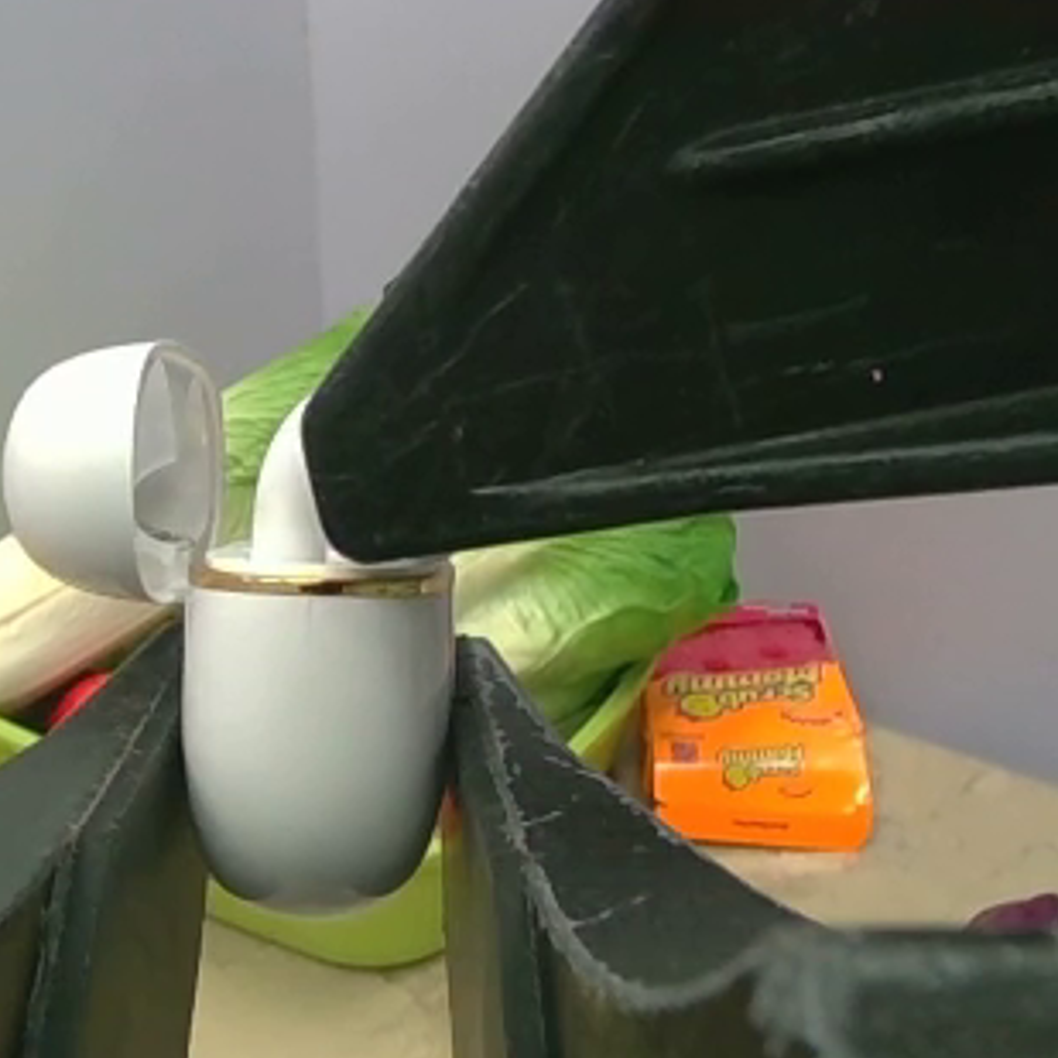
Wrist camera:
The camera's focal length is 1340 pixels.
Measured across, the orange pack @ (758,734) comes to 106 mm.
Looking through the camera, the orange pack @ (758,734) is about 649 mm away.
